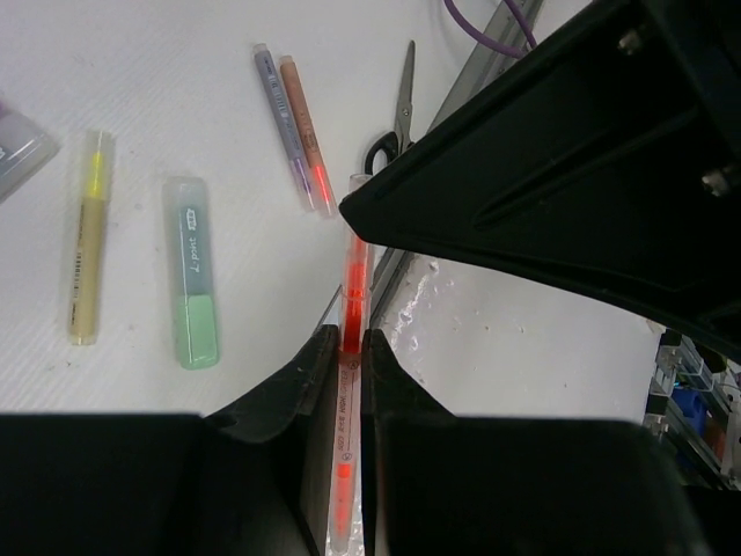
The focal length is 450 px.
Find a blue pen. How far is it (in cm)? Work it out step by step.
Position in the image: (263, 60)
Edge pixels: (259, 44), (314, 209)
Span in the image = √((314 - 259)² + (209 - 44)²) = 174 px
Actual span ≈ 11.9 cm
Distance from the camera = focal length × actual span / span in the image = 450 × 11.9 / 174 = 30.8 cm
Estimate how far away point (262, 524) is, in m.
0.061
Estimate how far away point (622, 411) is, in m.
0.624
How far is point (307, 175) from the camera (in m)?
0.333
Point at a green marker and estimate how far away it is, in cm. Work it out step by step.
Position in the image: (186, 199)
Edge pixels: (184, 178), (198, 368)
Span in the image = √((198 - 184)² + (368 - 178)²) = 191 px
Actual span ≈ 11.7 cm
Distance from the camera = focal length × actual span / span in the image = 450 × 11.7 / 191 = 27.6 cm
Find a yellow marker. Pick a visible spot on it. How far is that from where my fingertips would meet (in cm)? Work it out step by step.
Where the fingertips would meet: at (349, 336), depth ≈ 14.9 cm
Yellow marker: at (98, 150), depth ≈ 24.9 cm
Forward = object depth - fingertip depth = 24.9 - 14.9 = 10.0 cm
Right of the fingertips ≈ -14.3 cm
Down from the fingertips ≈ -9.2 cm
Distance = √(forward² + right² + down²) = √(10.0² + (-14.3)² + (-9.2)²) = 19.7 cm
